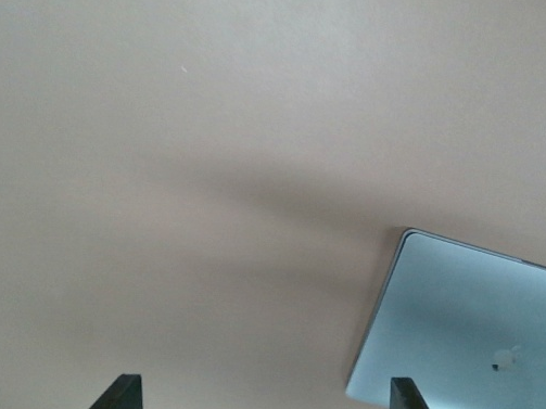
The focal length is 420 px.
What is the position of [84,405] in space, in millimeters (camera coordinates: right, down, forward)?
(-227, 242, 502)

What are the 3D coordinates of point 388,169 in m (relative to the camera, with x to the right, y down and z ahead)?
(0.113, -0.034, 0.410)

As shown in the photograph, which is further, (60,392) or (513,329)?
(60,392)

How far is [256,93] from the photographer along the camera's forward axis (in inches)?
15.89

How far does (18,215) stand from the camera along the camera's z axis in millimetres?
452

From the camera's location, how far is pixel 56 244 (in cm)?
45.6

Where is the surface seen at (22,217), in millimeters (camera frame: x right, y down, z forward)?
(-263, 14, 452)

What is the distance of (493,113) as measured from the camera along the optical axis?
0.39m

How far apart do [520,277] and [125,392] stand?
0.42 meters

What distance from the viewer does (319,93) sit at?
39.9cm

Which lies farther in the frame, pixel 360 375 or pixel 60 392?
pixel 60 392

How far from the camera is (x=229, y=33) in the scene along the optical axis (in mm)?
393

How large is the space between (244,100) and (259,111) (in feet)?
0.06

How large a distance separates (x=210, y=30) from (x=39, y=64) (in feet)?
0.55

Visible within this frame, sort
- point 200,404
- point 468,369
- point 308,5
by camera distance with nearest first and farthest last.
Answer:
point 308,5
point 468,369
point 200,404

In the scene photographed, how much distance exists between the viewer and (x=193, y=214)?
0.44m

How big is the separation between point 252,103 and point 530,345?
1.284ft

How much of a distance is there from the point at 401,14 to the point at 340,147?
0.13m

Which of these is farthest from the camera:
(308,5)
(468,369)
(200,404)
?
(200,404)

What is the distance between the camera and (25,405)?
0.51m

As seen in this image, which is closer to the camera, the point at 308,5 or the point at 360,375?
the point at 308,5

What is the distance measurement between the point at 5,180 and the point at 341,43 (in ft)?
1.19

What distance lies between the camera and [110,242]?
0.45 meters
